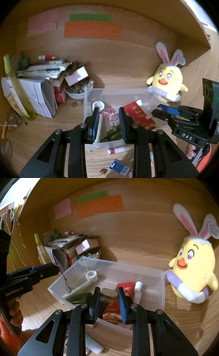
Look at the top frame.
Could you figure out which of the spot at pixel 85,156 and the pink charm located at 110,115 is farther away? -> the spot at pixel 85,156
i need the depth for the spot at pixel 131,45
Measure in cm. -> ~29.5 centimeters
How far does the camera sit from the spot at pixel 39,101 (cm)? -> ~16.2 centimeters
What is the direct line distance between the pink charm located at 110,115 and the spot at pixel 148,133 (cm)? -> ~6.7 centimeters
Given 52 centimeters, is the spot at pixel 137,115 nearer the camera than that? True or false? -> true
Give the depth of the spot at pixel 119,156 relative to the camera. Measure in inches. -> ~6.2 inches
